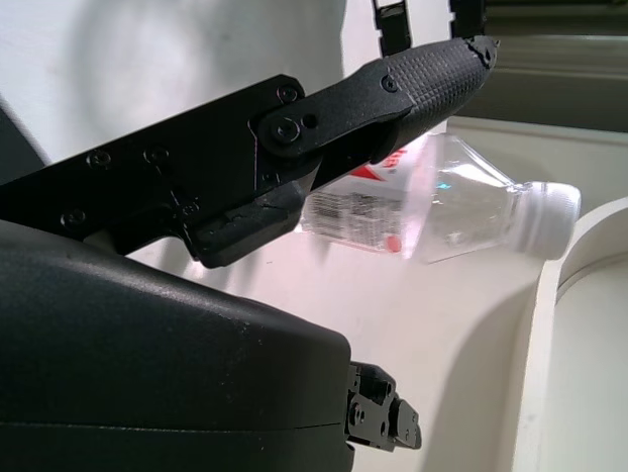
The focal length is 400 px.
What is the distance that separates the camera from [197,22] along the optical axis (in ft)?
0.601

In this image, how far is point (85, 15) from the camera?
0.138 m

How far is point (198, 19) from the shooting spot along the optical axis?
0.602 feet

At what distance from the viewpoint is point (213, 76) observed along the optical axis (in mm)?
198

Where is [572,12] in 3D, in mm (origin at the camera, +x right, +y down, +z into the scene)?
(839, -723, 1252)

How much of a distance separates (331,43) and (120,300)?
296 mm

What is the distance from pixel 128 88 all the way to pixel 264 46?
10.1 centimetres

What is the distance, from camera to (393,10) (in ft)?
0.948

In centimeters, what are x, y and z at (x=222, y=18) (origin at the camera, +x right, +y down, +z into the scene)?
(-4.5, -10.8, 19.7)

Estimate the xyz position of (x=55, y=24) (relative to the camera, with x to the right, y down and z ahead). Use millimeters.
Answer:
(-84, -69, 130)

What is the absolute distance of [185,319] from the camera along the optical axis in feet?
0.193

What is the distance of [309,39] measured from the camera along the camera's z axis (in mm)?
274

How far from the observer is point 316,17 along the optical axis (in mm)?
275

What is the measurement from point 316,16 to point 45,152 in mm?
210

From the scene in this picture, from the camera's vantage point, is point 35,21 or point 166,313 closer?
point 166,313

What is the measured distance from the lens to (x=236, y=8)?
0.204 m

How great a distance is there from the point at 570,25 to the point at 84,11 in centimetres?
158.1

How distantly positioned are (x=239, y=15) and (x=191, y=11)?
36mm

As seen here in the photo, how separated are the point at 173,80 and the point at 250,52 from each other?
0.203ft
